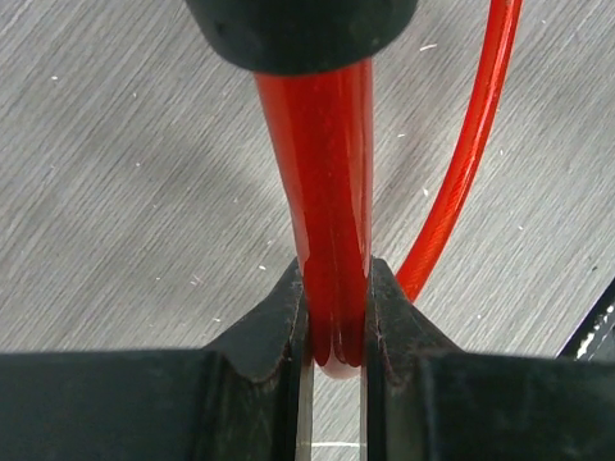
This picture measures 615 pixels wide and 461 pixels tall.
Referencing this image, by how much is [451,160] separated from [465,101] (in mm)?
35

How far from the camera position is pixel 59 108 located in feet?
0.776

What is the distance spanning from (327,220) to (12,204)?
0.216m

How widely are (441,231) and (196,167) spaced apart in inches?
4.91

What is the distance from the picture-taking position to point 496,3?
0.825ft

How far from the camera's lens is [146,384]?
1.36 inches

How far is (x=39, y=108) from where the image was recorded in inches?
9.26

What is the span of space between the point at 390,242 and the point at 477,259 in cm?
5.2

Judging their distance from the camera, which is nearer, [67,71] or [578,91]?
[67,71]

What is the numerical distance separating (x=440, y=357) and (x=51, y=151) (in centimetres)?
24.4

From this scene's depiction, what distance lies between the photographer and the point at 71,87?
0.236m

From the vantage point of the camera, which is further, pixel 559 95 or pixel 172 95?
pixel 559 95

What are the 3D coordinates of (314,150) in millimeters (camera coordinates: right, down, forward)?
(1, -10, 61)

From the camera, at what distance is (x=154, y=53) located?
0.239 meters

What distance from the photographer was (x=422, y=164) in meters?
0.265

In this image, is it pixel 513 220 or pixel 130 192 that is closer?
pixel 130 192

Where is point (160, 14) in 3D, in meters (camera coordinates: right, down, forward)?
(-0.069, -0.102, 0.237)

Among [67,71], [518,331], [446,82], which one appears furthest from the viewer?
[518,331]

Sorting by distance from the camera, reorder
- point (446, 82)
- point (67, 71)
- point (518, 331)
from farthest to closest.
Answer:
point (518, 331) → point (446, 82) → point (67, 71)

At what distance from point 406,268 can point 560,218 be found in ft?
0.355

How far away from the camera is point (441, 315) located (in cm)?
27.7

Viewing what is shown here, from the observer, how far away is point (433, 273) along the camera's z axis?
27.3 centimetres

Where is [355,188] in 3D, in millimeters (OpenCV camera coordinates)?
(7, -6, 70)
